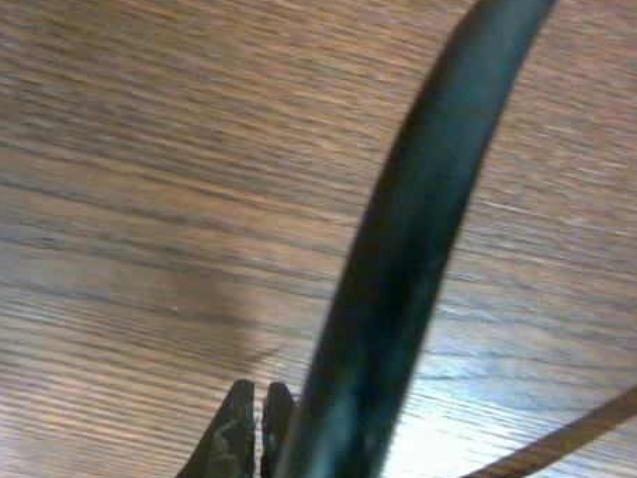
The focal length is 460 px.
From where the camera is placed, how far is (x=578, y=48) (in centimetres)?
11.1

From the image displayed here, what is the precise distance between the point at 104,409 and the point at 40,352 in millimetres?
20

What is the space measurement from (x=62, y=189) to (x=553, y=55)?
11.4cm

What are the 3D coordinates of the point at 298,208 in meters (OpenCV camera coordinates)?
(-0.005, -0.007, 0.104)

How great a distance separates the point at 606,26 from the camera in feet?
0.37

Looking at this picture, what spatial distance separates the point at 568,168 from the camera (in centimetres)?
11.5

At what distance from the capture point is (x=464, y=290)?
0.374ft

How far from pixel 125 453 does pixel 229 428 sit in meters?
0.05

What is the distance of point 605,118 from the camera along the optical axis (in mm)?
115

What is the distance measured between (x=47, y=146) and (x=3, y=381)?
5.4cm

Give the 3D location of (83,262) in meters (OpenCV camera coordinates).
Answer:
(-0.052, 0.005, 0.096)

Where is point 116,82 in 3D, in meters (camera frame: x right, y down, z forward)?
(-0.043, -0.033, 0.093)

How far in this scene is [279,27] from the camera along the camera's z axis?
0.320ft

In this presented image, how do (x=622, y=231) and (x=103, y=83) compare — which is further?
(x=622, y=231)

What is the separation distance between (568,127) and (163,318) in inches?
4.10

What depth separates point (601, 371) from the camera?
0.408 ft

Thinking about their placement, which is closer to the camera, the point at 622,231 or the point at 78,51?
the point at 78,51

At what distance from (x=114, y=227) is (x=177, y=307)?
2.3cm

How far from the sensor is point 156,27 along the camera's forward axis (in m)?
0.09

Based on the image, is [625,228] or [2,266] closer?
[2,266]

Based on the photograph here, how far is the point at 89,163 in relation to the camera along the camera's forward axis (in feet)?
0.31
